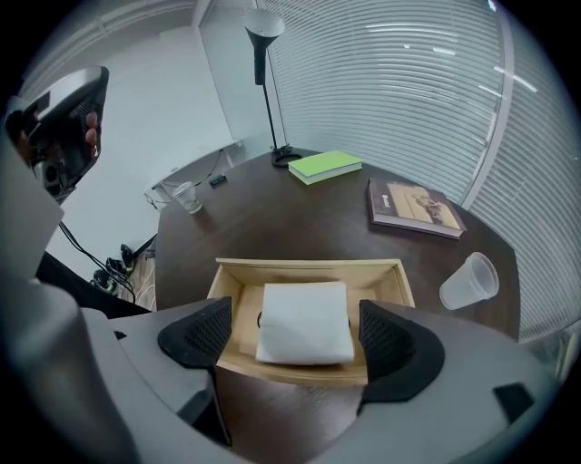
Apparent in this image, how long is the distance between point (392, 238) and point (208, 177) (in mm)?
1869

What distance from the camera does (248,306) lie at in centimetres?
19.6

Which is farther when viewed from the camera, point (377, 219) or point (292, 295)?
point (377, 219)

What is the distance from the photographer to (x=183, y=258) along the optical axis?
28.8cm

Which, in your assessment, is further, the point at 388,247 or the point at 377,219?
the point at 377,219

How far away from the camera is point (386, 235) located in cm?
24.6

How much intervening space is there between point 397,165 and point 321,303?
0.603 m

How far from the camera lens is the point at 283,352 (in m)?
0.110

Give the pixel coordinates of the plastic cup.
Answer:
(469, 282)

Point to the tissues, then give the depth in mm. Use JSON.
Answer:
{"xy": [306, 323], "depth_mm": 127}

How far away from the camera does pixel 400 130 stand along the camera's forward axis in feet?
1.130

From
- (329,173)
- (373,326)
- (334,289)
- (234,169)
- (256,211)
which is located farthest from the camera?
(234,169)

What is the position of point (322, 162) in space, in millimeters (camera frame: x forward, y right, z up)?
(445, 109, 250)

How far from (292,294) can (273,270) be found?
38mm

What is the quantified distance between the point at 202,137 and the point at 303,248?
1.861 meters

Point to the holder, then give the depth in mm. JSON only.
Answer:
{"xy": [308, 264], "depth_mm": 149}

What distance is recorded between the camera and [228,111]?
1.110 meters

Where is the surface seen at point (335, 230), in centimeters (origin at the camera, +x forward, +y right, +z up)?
(27.5, 9.0, 0.6)

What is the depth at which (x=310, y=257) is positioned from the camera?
242 millimetres

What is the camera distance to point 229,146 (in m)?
1.405
